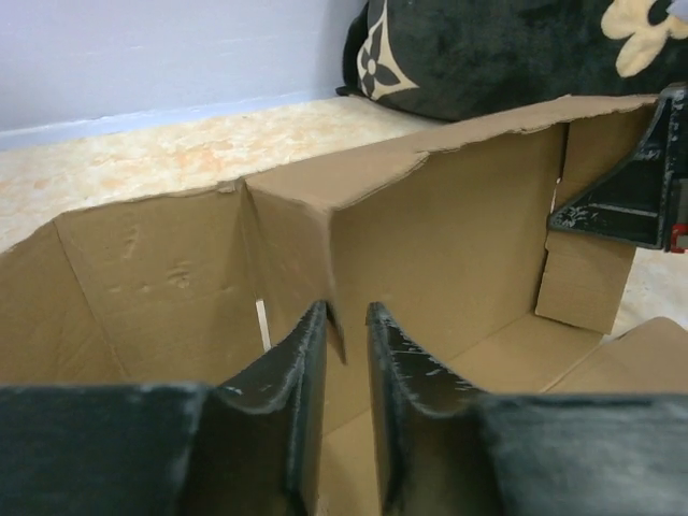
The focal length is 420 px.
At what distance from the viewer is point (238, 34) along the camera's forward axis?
569 mm

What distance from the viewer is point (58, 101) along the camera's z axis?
1.710ft

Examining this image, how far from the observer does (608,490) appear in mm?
29

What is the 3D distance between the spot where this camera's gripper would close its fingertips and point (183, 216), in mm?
84

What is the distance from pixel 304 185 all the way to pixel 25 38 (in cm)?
51.8

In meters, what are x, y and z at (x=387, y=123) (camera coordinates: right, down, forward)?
(0.055, -0.197, 0.610)

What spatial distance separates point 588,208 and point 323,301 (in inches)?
9.56

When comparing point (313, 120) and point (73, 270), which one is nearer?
point (73, 270)

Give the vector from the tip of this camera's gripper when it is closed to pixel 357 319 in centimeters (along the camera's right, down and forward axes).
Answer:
(0.4, 1.5, 8.8)

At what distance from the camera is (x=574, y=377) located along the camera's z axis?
0.32m

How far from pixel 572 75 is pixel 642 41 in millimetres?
70

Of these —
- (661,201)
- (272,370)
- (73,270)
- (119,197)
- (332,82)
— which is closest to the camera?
(272,370)

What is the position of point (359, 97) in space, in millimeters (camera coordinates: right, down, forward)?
(16, -257, 667)

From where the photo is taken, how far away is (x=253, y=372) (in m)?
0.09

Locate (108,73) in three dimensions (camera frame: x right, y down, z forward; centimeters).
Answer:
(-30.6, -23.5, 52.7)

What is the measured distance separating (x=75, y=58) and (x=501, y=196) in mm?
527

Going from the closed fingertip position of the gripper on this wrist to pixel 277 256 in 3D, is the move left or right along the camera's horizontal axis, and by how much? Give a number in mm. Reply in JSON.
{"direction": "left", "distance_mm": 31}

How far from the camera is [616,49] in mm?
457

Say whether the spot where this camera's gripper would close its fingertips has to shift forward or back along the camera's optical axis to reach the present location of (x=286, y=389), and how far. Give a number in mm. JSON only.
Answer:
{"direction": "back", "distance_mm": 73}

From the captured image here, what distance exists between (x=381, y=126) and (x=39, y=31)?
423 millimetres

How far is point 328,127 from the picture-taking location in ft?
1.93

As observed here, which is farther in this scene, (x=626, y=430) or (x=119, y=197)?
(x=119, y=197)

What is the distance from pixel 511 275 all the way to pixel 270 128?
0.40 m

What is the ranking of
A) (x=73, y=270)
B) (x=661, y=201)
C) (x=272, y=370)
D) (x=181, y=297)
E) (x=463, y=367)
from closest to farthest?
1. (x=272, y=370)
2. (x=73, y=270)
3. (x=181, y=297)
4. (x=661, y=201)
5. (x=463, y=367)

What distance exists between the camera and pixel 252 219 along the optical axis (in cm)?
18.2

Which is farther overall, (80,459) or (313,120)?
(313,120)

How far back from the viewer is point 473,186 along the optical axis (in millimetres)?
249
